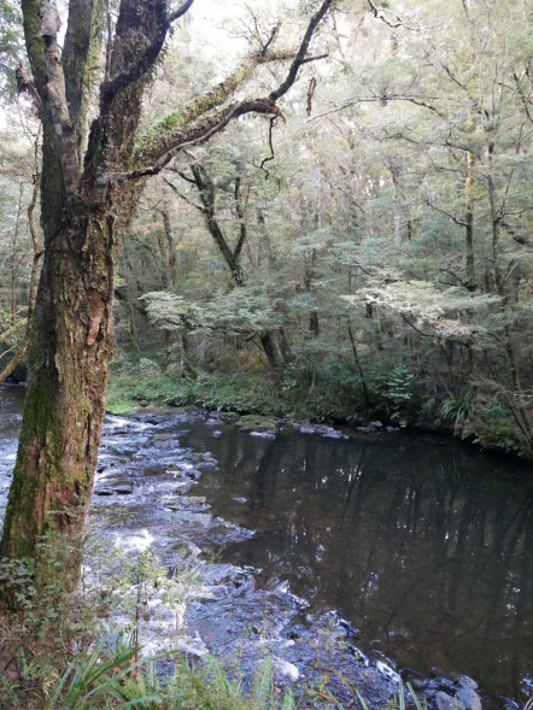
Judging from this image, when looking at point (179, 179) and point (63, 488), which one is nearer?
point (63, 488)

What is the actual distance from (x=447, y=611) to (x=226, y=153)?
47.6 ft

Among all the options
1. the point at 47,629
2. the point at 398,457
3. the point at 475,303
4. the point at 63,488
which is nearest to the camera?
the point at 47,629

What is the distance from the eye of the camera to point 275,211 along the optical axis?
16945mm

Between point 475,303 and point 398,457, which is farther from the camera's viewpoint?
point 398,457

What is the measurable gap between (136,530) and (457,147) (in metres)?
10.5

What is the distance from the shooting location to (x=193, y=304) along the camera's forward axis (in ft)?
50.2

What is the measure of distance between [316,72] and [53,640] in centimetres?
534

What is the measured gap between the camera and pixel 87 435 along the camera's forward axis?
116 inches

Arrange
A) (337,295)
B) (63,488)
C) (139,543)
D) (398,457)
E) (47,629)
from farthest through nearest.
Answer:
(337,295) > (398,457) > (139,543) > (63,488) > (47,629)

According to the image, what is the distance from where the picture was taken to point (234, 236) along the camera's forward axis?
64.5 feet

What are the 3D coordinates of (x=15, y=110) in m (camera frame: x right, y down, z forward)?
(-2.73, -2.65, 4.84)

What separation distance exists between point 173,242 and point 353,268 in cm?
915

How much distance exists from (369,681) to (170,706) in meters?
2.64

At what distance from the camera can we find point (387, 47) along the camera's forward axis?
16.0 meters

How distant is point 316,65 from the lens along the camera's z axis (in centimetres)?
477

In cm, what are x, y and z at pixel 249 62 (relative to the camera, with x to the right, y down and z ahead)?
(-14, -239, 364)

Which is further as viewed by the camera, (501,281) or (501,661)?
(501,281)

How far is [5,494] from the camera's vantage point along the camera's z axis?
23.3ft

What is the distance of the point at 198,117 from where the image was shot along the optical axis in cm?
328

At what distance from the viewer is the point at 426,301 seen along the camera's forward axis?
10.0 meters

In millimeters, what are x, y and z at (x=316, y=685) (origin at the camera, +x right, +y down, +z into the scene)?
(407, 2684, 3643)

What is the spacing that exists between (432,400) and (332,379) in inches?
141
